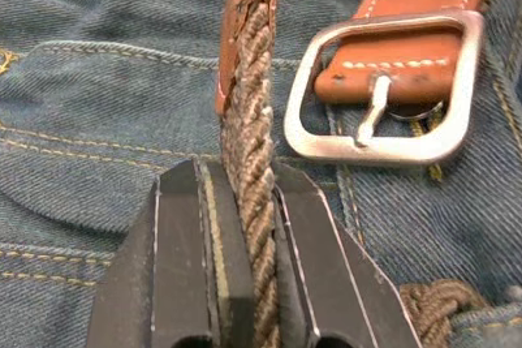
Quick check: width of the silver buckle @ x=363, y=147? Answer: Around 3.7 cm.
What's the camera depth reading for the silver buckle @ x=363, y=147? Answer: Around 10.4 cm.
